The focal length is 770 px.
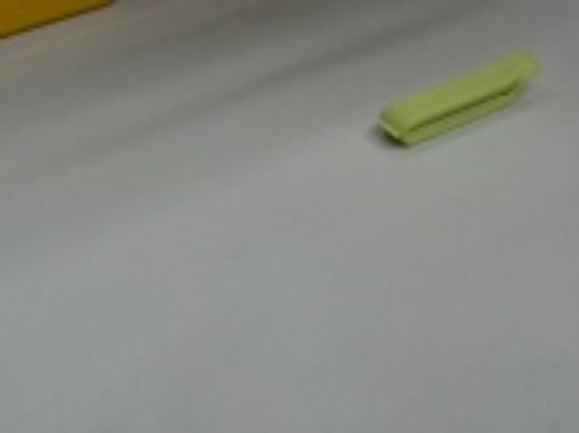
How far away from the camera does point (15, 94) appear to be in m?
0.278

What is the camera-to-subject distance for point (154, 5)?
32.9 cm

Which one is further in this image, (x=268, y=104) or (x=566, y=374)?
(x=268, y=104)

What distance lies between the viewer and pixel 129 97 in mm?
277

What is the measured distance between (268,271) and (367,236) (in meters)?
0.033

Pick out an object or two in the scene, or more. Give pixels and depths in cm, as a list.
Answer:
- small pale-green flat clip [460, 97]: 26.7 cm

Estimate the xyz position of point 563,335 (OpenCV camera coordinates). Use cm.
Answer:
(7.1, 3.1, 20.1)

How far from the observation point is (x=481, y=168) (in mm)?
253

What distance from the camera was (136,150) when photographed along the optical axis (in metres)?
0.254

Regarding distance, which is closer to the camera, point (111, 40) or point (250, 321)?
point (250, 321)

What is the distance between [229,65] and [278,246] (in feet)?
0.329

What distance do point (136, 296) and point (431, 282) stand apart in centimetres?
8.1

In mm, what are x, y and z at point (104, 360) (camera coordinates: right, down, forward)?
(-46, 36, 189)

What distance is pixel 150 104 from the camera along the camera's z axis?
27.4 cm

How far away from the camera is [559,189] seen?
24.6 cm

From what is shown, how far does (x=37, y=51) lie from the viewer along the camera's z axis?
0.299 meters

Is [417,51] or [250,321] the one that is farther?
[417,51]

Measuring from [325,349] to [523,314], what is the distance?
56 mm
